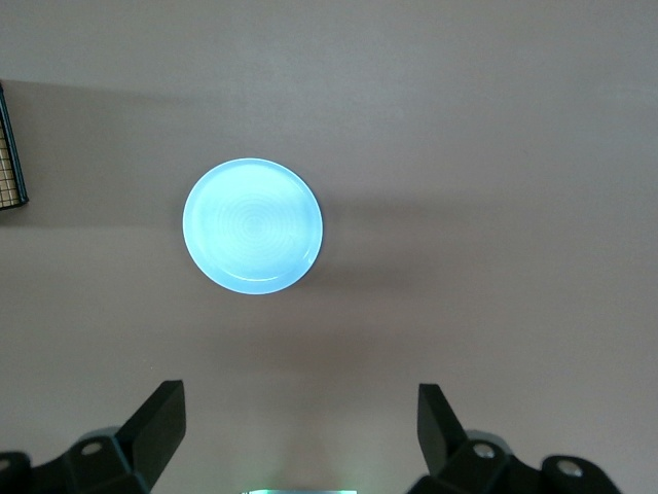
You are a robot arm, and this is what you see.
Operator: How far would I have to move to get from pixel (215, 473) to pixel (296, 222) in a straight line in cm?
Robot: That's roughly 44.3 centimetres.
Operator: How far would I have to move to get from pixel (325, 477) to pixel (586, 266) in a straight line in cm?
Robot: That's roughly 52.4 centimetres.
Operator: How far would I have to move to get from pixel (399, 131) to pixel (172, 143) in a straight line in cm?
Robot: That's roughly 29.7 centimetres.
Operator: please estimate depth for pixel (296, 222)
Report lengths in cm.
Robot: The depth is 53.9 centimetres.
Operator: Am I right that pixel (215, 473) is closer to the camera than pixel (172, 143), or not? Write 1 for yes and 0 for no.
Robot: 0
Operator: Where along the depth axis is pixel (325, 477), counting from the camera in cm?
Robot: Around 65.4 centimetres.
